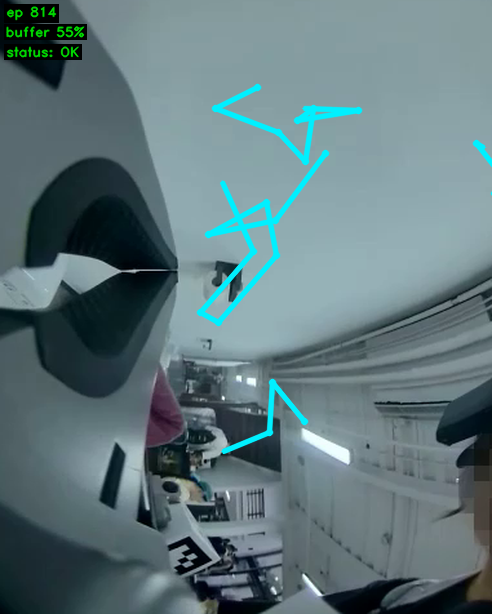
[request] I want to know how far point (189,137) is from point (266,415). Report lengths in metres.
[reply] 5.04 m
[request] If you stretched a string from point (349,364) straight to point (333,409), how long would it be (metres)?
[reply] 1.14 m
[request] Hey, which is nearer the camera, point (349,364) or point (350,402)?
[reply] point (349,364)
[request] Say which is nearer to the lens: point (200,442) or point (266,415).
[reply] point (200,442)
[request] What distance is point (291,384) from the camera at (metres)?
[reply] 3.99 m
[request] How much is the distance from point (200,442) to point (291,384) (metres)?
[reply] 2.08 m
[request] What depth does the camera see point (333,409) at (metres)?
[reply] 2.67 m
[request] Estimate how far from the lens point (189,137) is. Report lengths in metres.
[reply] 0.28 m
